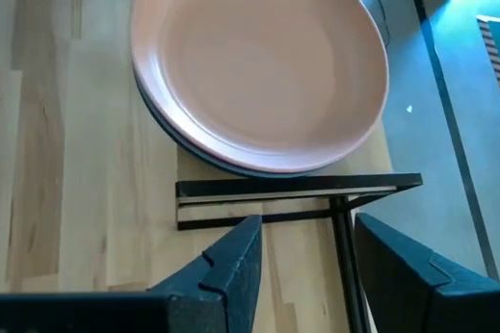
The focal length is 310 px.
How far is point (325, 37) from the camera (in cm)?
27.7
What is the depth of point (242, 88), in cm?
24.5
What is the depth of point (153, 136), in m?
0.39
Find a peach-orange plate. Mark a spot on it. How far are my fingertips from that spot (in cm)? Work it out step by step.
Where the fingertips would meet: at (310, 227), depth ≈ 10.9 cm
Peach-orange plate: at (262, 70), depth ≈ 25.6 cm
Forward = object depth - fingertip depth = 25.6 - 10.9 = 14.7 cm
Right of the fingertips ≈ -2.5 cm
Down from the fingertips ≈ -10.4 cm
Straight-line distance = √(forward² + right² + down²) = √(14.7² + (-2.5)² + (-10.4)²) = 18.2 cm
